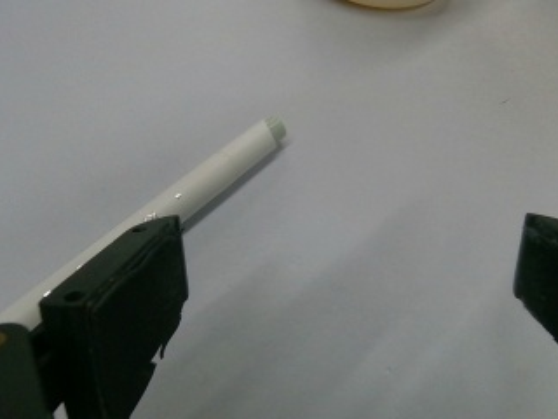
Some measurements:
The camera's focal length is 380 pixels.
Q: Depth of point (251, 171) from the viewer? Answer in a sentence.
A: The camera is separated from point (251, 171) by 15.4 cm.
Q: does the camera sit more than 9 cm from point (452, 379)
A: Yes.
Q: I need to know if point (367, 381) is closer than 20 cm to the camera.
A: Yes.
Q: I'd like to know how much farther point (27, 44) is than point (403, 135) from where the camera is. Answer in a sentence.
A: Relative to the camera, point (27, 44) is deeper than point (403, 135) by 2.5 cm.
